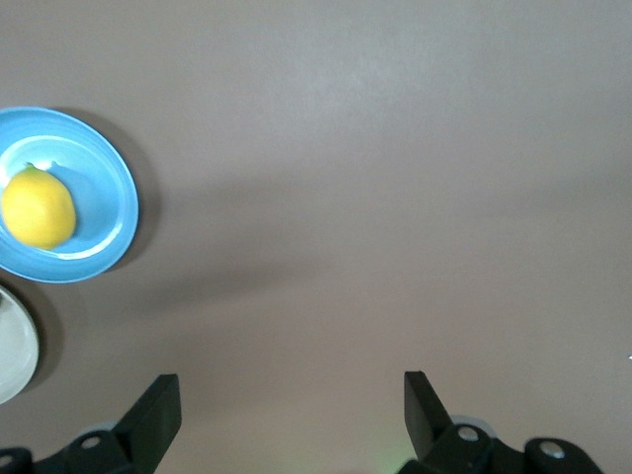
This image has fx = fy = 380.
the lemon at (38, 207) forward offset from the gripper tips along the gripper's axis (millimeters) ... 237
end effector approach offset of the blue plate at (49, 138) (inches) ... 11.0
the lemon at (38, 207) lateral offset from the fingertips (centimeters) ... left by 27.5
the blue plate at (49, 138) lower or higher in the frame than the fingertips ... higher
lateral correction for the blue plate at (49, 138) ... left
